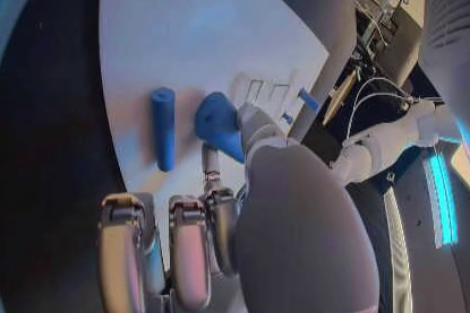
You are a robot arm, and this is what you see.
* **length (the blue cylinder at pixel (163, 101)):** 4.9 centimetres
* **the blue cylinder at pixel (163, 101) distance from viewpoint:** 7.4 centimetres
